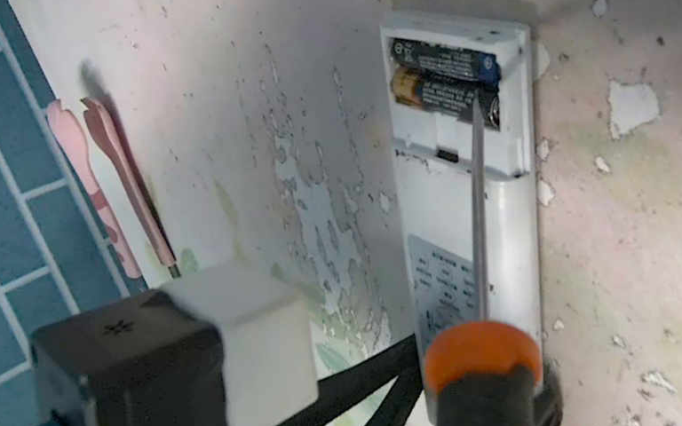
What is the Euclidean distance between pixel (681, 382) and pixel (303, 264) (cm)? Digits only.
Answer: 20.1
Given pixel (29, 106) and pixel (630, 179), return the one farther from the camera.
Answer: pixel (29, 106)
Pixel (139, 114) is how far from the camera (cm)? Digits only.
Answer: 42.7
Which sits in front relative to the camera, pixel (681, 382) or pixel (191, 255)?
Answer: pixel (681, 382)
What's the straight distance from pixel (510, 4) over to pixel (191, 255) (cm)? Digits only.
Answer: 34.9
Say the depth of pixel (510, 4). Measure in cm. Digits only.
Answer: 15.5
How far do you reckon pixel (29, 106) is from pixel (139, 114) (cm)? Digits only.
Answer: 24.8
